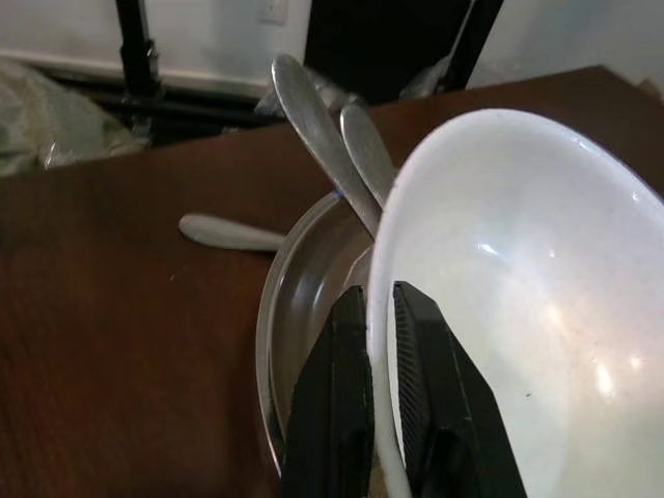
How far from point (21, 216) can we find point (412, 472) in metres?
0.21

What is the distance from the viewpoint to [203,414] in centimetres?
15.2

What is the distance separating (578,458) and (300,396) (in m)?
0.13

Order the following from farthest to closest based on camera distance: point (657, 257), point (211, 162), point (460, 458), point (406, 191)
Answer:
point (211, 162), point (657, 257), point (406, 191), point (460, 458)

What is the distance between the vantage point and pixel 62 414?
14.5 cm

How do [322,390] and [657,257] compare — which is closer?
[322,390]

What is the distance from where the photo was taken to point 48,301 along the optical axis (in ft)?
0.56

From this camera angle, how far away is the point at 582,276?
0.536 feet

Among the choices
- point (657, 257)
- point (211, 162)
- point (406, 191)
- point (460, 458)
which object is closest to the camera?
point (460, 458)

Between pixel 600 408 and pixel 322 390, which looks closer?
pixel 322 390

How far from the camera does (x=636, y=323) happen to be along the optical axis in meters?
0.15

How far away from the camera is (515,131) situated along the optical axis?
13.9cm

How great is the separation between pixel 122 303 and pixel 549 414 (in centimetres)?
17.4

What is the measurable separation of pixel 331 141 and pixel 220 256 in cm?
9.9

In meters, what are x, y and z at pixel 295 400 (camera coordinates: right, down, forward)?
(-0.006, 0.026, 0.070)

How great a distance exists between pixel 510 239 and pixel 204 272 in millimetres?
132

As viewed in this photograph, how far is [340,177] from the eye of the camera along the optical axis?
11.8 centimetres

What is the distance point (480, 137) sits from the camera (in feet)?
0.44

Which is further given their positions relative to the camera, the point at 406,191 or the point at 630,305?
the point at 630,305

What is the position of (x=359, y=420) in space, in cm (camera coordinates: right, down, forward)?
(0.4, 2.8, 6.6)

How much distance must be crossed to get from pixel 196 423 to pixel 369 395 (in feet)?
0.34

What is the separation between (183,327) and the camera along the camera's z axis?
6.79 inches

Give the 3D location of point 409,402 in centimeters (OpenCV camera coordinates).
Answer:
(1.4, 2.9, 7.6)
